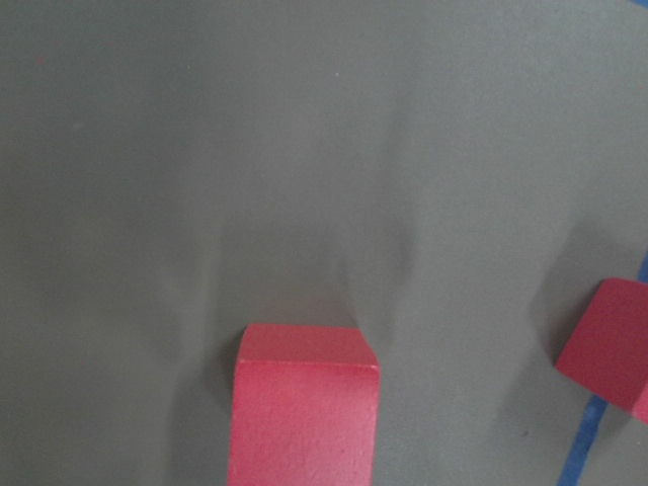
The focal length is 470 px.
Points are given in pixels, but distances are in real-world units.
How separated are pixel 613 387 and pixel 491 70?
0.463ft

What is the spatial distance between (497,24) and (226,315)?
0.174m

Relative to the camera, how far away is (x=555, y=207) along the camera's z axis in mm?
212

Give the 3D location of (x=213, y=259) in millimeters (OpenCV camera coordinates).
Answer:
(-48, 6, 205)

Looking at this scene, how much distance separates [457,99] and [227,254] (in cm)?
12.1

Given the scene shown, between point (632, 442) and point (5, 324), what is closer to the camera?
point (5, 324)

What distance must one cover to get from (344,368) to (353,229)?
7.0cm

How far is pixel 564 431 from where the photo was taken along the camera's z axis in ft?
0.723

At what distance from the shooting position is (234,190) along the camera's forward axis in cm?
20.3

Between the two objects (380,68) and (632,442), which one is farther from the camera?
(632,442)

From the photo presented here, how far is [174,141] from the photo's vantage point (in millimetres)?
200

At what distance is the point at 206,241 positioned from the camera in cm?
20.4

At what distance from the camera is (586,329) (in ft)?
0.689

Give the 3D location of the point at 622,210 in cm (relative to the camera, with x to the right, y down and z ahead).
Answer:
(13.6, -1.6, 21.4)

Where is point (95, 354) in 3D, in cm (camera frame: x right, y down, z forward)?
(-9.9, 4.8, 20.5)

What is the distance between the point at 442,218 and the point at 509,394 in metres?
0.088

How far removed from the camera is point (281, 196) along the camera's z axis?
0.204 m

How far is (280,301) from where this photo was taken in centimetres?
20.8

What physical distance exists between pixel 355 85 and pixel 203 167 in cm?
7.5

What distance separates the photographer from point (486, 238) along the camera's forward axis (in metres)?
0.211
